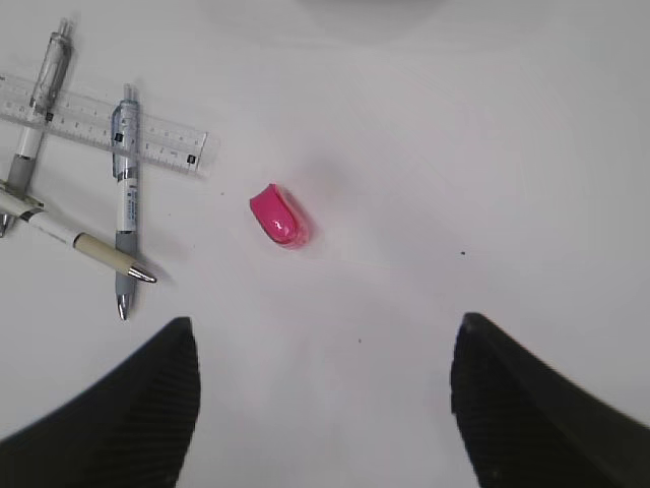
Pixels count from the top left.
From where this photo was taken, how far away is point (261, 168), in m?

0.315 m.

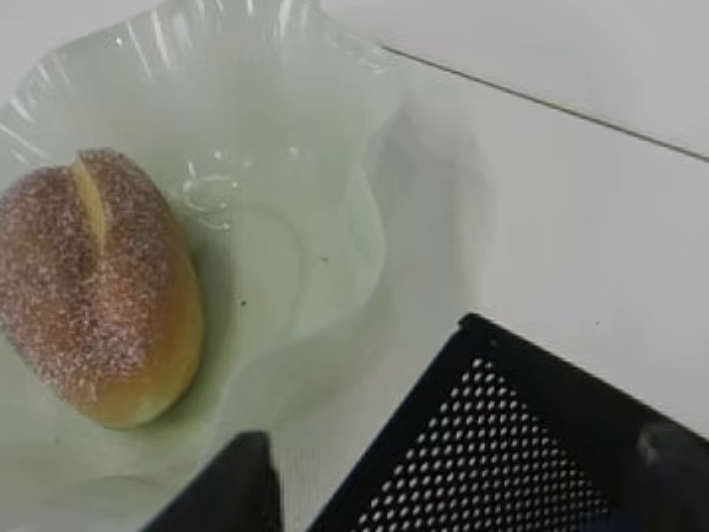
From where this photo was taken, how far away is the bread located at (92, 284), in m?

0.315 m.

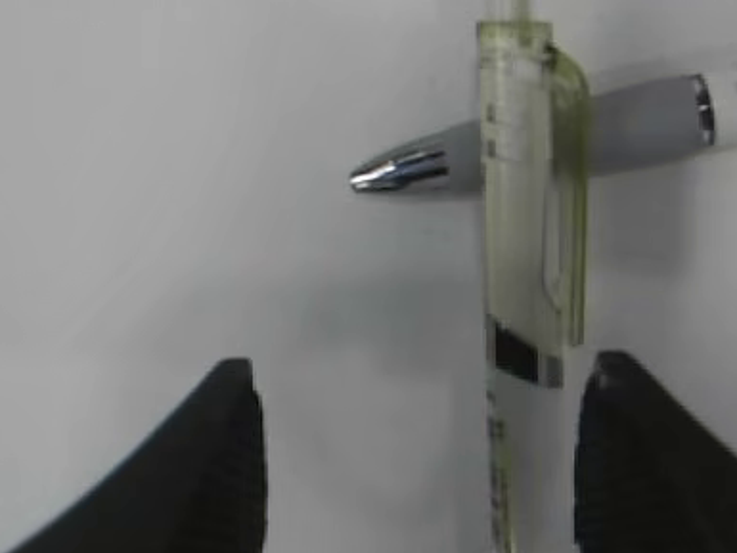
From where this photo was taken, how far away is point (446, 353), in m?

0.160 m.

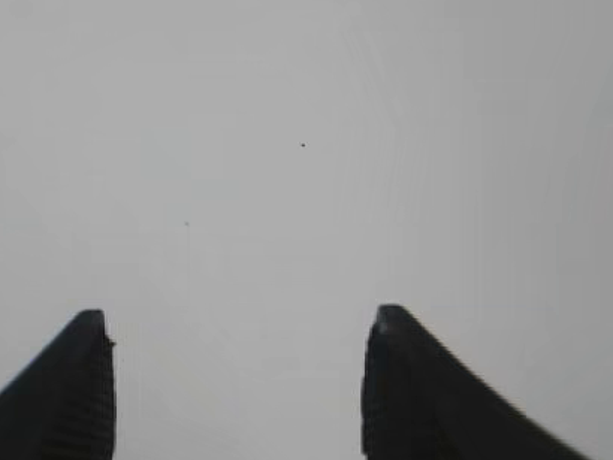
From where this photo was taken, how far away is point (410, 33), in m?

0.447 m.

